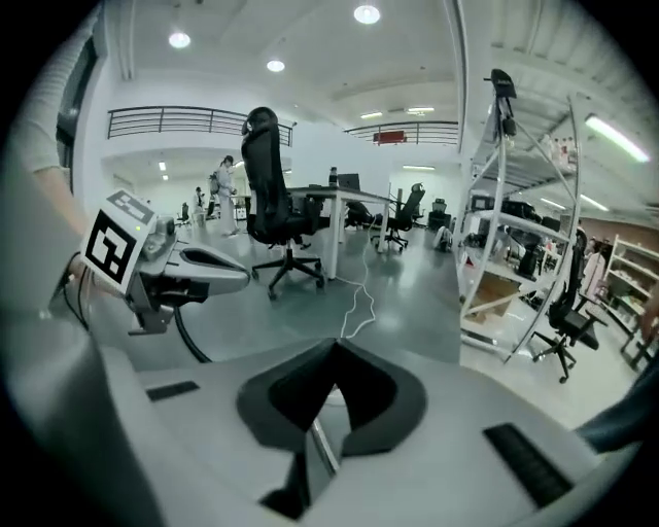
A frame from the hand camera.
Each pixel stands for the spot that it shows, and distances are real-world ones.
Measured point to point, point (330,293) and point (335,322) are 1.0 feet apart.
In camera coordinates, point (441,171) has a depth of 15.3 feet.
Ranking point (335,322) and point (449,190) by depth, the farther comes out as point (449,190).
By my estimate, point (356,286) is 4.1 feet from the camera.
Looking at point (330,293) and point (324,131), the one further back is point (324,131).
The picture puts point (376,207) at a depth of 13.5 feet.
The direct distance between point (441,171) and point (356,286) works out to 20.4 feet.
